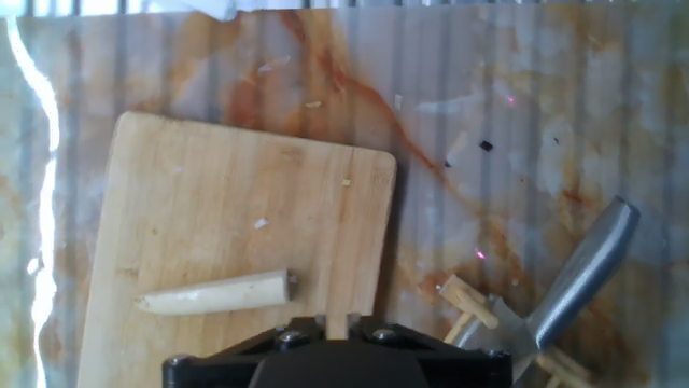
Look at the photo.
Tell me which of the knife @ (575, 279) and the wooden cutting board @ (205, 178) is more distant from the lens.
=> wooden cutting board
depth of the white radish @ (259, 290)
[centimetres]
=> 38.1
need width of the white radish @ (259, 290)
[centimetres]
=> 2.4
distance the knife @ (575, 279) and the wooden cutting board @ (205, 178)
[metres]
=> 0.293
